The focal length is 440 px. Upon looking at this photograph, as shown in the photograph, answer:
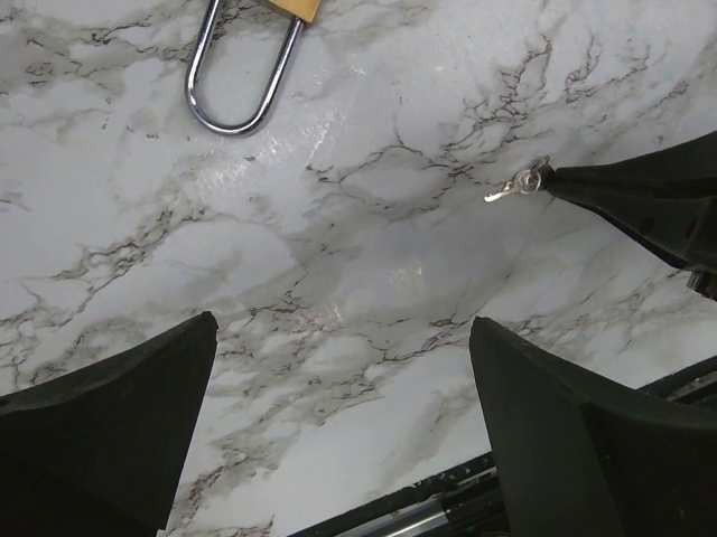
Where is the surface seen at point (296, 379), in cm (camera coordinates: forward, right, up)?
(27.9, -4.2, -6.7)

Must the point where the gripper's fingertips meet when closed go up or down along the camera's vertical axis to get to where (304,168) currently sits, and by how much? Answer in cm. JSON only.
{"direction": "up", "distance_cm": 7.8}

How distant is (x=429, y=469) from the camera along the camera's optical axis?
11.80 inches

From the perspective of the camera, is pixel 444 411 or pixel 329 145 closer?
pixel 329 145

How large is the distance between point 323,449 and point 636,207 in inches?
9.07

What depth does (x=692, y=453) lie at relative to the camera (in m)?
0.05

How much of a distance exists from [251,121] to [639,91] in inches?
8.52

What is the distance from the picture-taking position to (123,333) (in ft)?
0.88

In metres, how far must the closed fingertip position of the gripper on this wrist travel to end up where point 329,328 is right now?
0.12

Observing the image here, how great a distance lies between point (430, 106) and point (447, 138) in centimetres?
1.9

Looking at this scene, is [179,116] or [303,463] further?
[303,463]

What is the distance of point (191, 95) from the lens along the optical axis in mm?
233

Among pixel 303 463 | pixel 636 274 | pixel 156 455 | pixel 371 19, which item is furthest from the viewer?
pixel 303 463

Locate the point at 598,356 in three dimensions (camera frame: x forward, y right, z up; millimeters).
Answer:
(283, 154, -54)

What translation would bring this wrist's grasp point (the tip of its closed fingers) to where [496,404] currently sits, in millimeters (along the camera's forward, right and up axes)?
(-26, 44, -18)

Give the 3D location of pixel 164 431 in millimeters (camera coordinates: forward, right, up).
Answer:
(112, -51, -41)

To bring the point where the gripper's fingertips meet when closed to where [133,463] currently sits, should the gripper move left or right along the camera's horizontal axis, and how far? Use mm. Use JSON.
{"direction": "left", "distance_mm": 45}

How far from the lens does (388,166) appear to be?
0.25m

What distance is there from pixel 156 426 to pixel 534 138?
23.5 cm

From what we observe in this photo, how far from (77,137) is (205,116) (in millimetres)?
72

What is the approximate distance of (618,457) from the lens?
2.58 inches

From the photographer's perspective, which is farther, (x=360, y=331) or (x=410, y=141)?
(x=360, y=331)

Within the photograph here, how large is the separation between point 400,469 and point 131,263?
0.22m

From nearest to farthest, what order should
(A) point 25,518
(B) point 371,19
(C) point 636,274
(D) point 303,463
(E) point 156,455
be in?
(A) point 25,518 → (E) point 156,455 → (B) point 371,19 → (C) point 636,274 → (D) point 303,463

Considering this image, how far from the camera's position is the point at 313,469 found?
0.30 m

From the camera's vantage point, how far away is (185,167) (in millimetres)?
245

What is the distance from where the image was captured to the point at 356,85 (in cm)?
23.7
